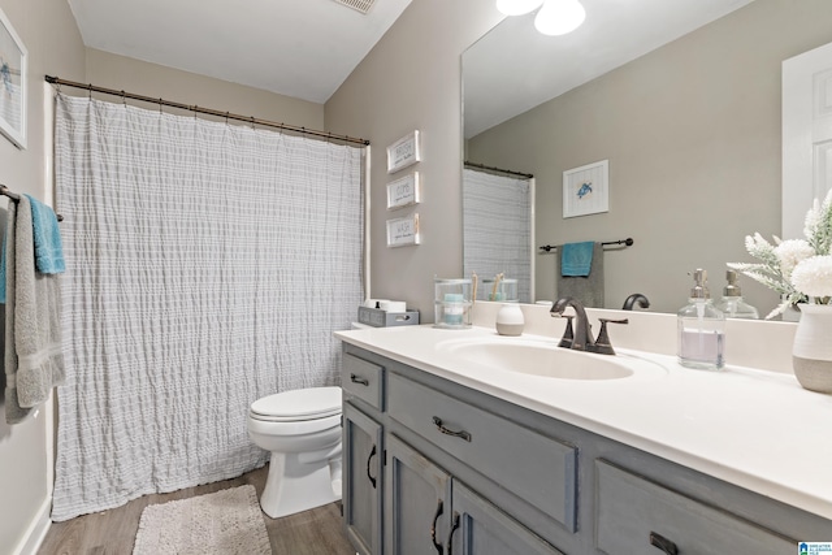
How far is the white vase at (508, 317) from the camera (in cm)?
142.1
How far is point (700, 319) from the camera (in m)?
0.912
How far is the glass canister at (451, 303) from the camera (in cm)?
166.4
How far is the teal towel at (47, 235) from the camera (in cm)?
132.1
